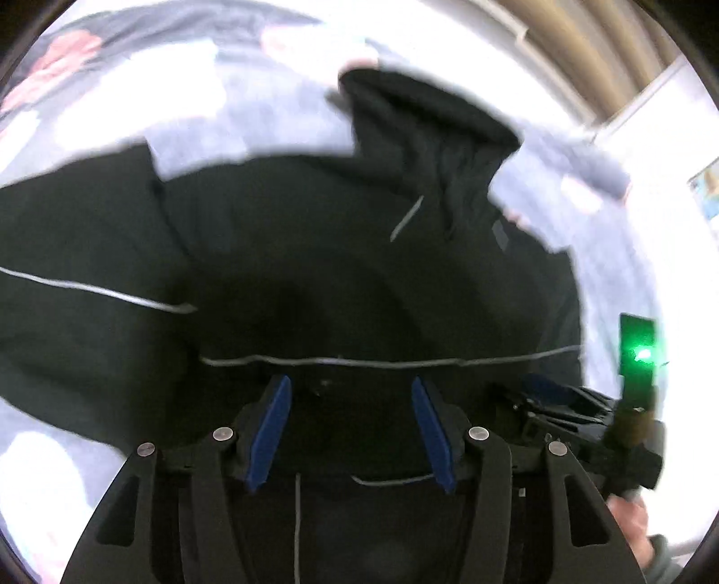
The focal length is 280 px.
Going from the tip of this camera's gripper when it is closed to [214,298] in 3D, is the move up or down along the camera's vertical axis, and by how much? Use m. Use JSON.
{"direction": "up", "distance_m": 0.039}

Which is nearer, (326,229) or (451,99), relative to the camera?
(326,229)

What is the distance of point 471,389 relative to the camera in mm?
197

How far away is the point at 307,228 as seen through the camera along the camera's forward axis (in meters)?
0.191

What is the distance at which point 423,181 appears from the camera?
0.839ft

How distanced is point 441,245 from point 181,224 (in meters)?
0.212

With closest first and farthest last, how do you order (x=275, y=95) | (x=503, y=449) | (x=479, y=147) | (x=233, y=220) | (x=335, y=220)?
(x=503, y=449), (x=233, y=220), (x=335, y=220), (x=275, y=95), (x=479, y=147)

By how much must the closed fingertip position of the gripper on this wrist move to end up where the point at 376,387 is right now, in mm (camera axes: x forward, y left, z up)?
(45, -13, -19)

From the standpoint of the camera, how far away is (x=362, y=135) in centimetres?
24.7

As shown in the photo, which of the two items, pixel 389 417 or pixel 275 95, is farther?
pixel 275 95

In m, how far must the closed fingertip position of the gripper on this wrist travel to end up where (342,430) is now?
0.051

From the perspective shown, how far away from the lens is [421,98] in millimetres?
265

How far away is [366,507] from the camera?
14.3 centimetres

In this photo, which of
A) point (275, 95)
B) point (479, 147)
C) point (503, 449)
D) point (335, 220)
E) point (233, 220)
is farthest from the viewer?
point (479, 147)

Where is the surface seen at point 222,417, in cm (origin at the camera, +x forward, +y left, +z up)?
(13.4, 7.5, -6.3)

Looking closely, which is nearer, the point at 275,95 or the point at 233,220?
the point at 233,220

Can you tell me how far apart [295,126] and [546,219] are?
0.440 meters

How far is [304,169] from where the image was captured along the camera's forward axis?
20.5cm

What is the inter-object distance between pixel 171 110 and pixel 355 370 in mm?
306

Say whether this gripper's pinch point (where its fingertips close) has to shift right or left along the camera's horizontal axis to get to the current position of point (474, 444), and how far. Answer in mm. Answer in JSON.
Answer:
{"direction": "right", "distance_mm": 36}

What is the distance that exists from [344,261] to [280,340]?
72 mm

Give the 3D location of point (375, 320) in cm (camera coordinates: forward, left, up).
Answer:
(19.1, -1.3, -1.1)

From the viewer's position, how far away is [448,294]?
224 millimetres

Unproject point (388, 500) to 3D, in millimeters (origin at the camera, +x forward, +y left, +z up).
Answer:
(150, -22, -129)

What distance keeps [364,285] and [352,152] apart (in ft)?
0.436

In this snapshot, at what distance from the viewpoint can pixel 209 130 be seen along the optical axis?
197 millimetres

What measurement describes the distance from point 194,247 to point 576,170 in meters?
0.806
